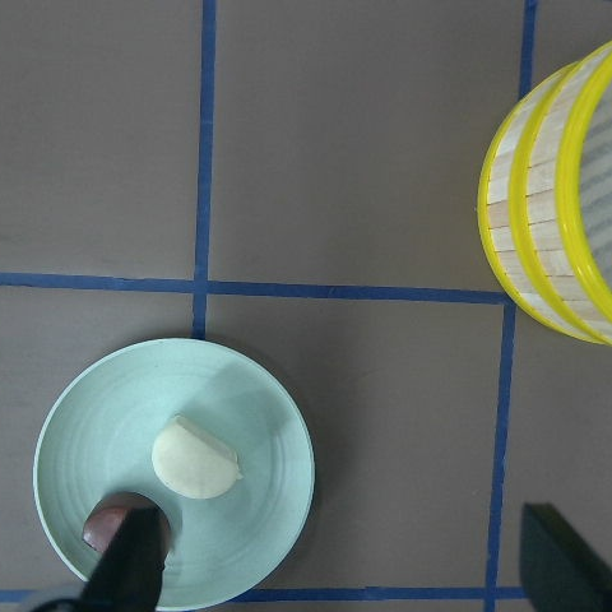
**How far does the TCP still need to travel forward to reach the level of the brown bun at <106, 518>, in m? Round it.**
About 0.24 meters, forward only.

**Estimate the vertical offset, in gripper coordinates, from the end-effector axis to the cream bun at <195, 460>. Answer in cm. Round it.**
The gripper should go 8 centimeters down.

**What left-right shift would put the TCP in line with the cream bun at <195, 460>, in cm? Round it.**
8 centimeters to the left, approximately.

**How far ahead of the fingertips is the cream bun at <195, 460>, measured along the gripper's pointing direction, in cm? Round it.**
I'd say 25 centimeters.

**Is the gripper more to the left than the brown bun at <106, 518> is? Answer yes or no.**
no

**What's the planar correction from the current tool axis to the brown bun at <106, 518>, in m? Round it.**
You'd move 0.14 meters to the left and 0.12 meters down.

